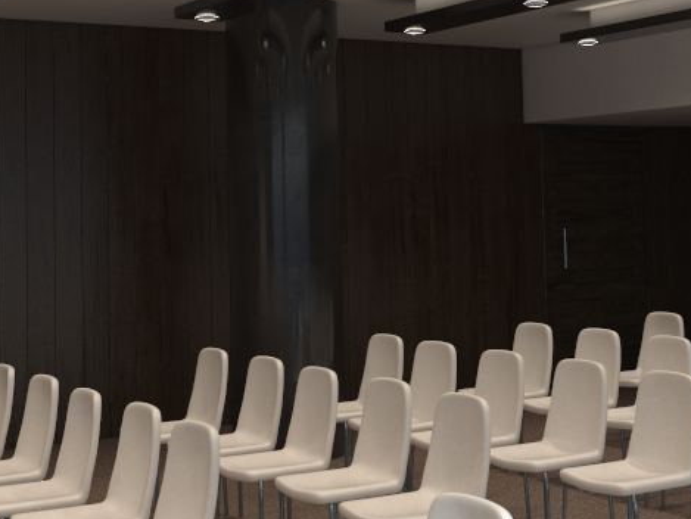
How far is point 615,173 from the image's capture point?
1260 centimetres

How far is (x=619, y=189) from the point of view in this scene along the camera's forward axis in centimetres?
1266

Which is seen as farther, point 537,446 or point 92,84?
point 92,84

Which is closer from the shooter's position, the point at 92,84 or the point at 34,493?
the point at 34,493

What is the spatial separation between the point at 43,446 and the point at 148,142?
4.07 meters

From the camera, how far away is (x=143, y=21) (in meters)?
9.70

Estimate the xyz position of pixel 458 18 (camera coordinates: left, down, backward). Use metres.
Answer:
(-0.74, -1.58, -8.37)

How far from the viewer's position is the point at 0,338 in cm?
945

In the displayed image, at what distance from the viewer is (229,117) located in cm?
894

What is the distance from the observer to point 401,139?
1126 centimetres

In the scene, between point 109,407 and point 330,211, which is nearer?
point 330,211

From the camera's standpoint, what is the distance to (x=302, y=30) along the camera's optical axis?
28.5 ft

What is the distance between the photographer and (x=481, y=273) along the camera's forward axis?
11733 mm

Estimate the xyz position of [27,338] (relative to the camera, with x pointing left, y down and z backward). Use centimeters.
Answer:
(235, 57, -958)

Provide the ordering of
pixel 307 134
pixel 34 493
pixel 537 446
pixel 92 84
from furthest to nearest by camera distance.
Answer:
pixel 92 84 → pixel 307 134 → pixel 537 446 → pixel 34 493

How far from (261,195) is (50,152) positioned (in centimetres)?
190

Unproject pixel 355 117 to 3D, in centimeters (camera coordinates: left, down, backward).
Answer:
(-9, -122, -1101)

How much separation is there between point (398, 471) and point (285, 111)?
11.4 feet

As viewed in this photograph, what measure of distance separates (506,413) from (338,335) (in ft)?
6.88

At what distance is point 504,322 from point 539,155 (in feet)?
5.22

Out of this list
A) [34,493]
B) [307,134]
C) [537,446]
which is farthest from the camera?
[307,134]

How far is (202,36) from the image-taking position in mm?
10234

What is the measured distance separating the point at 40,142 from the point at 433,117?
361 centimetres
